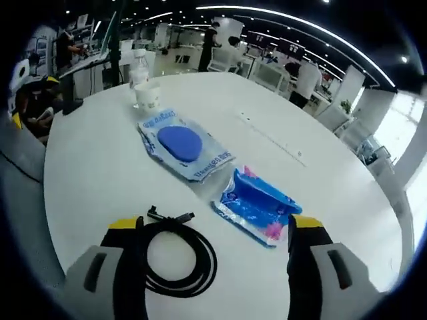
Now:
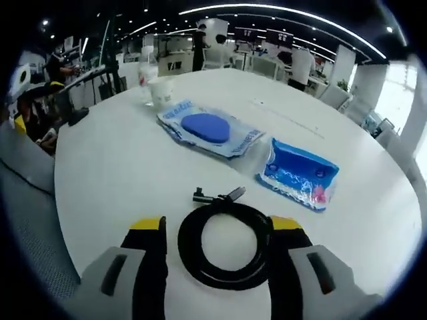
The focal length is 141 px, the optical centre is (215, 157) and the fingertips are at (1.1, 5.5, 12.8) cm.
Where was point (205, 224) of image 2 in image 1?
[153, 238]
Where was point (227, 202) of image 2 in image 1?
[176, 223]
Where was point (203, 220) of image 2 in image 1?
[151, 235]
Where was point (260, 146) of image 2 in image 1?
[225, 172]
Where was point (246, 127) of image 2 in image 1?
[218, 148]
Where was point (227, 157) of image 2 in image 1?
[188, 179]
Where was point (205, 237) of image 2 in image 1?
[152, 248]
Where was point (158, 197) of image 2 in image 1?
[122, 206]
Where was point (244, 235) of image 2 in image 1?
[185, 253]
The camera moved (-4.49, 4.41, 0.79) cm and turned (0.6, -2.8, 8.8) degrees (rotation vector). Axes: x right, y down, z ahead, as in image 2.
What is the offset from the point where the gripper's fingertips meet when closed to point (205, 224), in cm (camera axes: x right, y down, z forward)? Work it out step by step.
In image 1: (153, 238)
Lens distortion: too large to triangulate
Estimated depth: about 15.0 cm
Right of the camera: about -1.1 cm
Down from the camera: about 7.7 cm
Offset = (right, down, depth) - fingertips = (-1.1, 7.7, 15.0) - (1.1, 5.5, 12.8) = (-2.2, 2.2, 2.2) cm
Would the fingertips close on that exact spot? no
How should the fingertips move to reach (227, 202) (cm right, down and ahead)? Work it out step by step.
In image 1: (176, 223)
Lens distortion: too large to triangulate
Estimated depth: about 15.7 cm
Right of the camera: about 1.4 cm
Down from the camera: about 5.2 cm
Offset = (right, down, depth) - fingertips = (1.4, 5.2, 15.7) - (1.1, 5.5, 12.8) = (0.3, -0.3, 2.9) cm
Would the fingertips close on that exact spot? no
